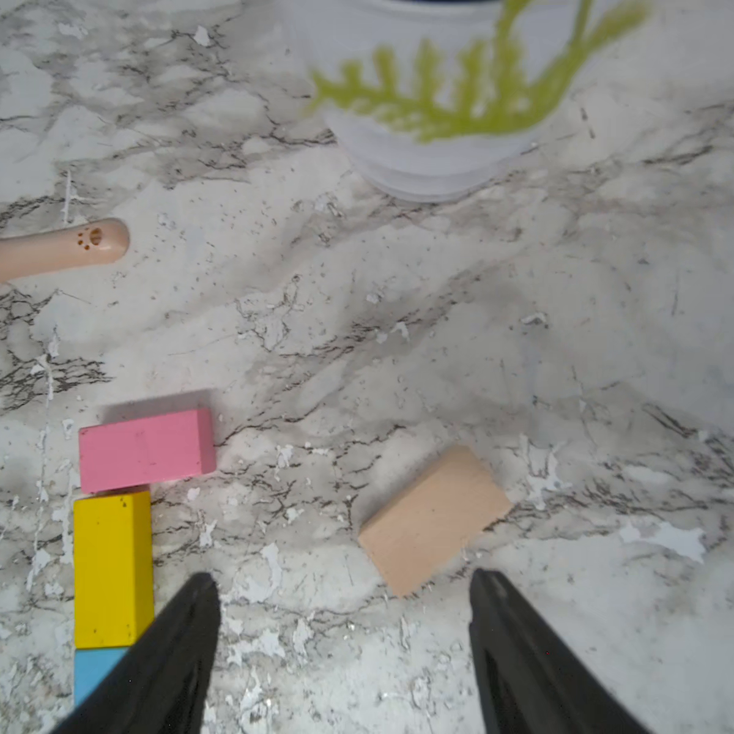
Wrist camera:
Should someone who says the pink rectangular block near x=147, y=449 appears right of the gripper in the wrist camera view be corrected?
yes
Compared with panning right, does panning the camera left carry less or more chance of the pink rectangular block near x=147, y=449 blocking the middle of the view?
more
Explaining to a person looking back at the camera: is the tan block near x=452, y=500 on their left or right relative to the yellow rectangular block near x=110, y=521?
left
